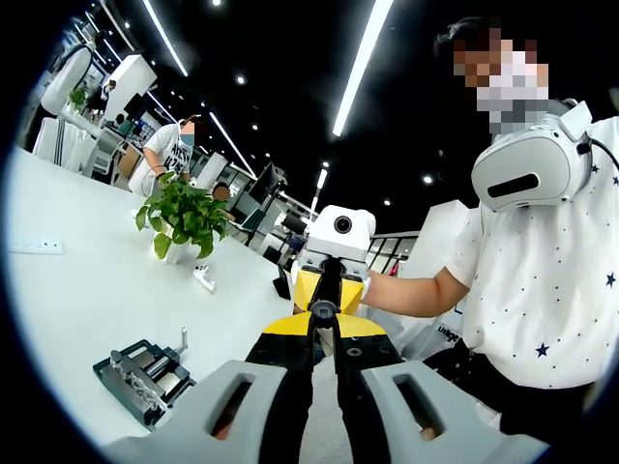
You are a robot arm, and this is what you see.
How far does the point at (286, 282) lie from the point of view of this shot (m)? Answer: 1.047 m.
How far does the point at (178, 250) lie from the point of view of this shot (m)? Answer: 0.576 m.
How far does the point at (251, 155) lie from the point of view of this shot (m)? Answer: 5.426 m.
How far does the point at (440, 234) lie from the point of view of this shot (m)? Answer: 2.342 m.
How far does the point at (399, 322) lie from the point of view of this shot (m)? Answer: 1.127 m.
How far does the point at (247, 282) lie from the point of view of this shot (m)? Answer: 0.903 m.
